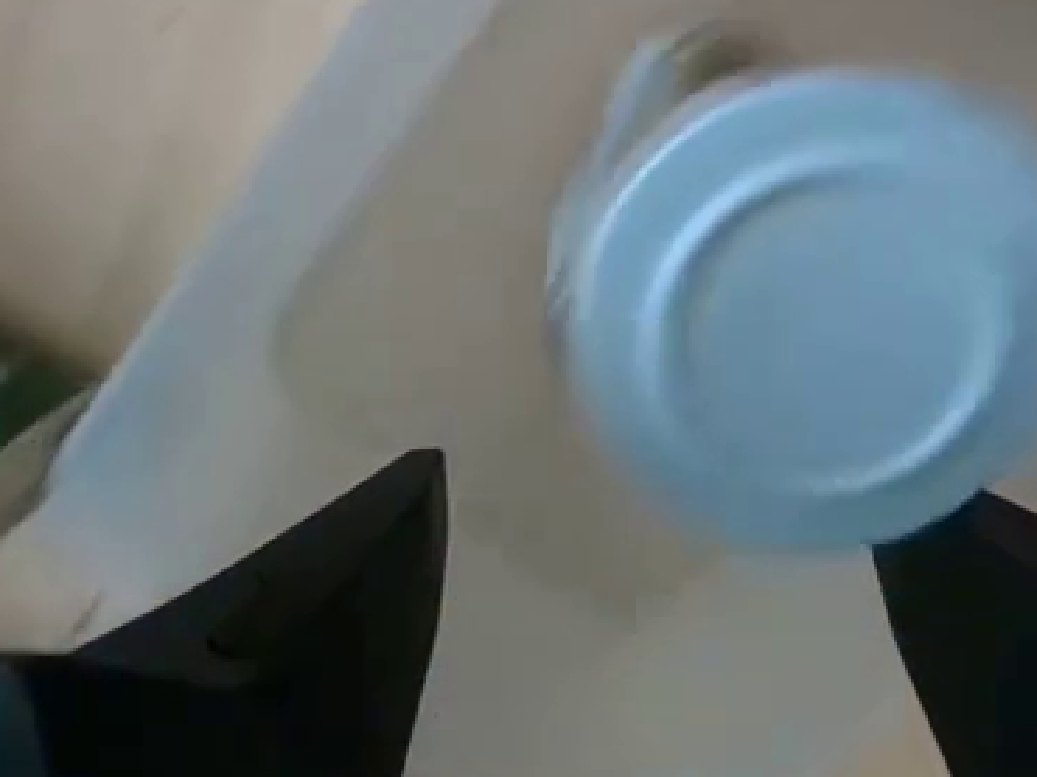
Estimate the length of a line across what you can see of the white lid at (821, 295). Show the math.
Actual size ~ 4.3 cm
Edges: (821, 74), (821, 545)
Size in the image = 545 - 74 = 471 px
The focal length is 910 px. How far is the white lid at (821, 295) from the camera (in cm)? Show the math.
Depth = focal length * actual size / size in the image = 910 * 4.3 / 471 = 8.3 cm
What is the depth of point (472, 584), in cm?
21.3
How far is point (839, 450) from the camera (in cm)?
8.2
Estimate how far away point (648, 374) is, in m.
0.08
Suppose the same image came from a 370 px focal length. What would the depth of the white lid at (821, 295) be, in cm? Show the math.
Depth = focal length * actual size / size in the image = 370 * 4.3 / 471 = 3.4 cm
